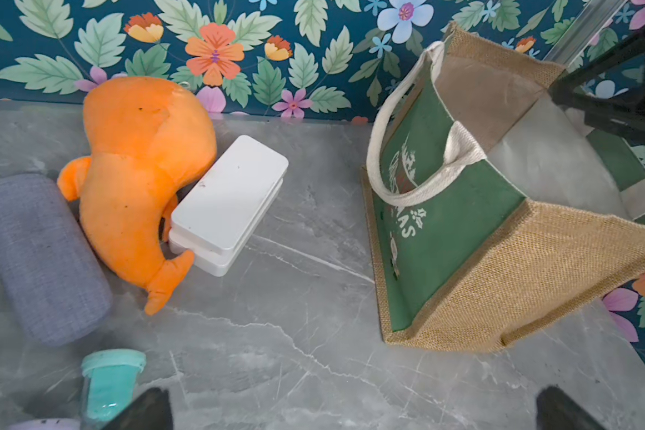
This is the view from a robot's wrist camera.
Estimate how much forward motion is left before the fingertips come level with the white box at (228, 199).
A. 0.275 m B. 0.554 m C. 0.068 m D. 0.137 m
A
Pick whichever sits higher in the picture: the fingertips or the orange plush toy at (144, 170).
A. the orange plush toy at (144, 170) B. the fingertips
A
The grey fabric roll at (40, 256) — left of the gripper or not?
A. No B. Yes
B
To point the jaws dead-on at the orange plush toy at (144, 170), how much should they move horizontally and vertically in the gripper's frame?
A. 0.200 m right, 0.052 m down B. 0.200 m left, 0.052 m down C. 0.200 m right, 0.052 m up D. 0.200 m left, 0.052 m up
B
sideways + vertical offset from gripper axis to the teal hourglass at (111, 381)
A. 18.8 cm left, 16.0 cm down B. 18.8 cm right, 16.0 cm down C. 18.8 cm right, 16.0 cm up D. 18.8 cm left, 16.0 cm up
A
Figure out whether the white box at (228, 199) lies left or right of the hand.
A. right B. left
B
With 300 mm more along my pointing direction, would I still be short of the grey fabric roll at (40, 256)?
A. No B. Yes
A
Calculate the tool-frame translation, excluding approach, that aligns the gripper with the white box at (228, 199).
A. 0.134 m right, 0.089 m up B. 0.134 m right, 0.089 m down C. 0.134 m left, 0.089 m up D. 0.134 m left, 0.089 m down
D
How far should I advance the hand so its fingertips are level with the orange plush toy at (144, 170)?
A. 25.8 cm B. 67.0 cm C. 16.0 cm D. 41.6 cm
A
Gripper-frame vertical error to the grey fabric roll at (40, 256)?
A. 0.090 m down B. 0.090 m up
A
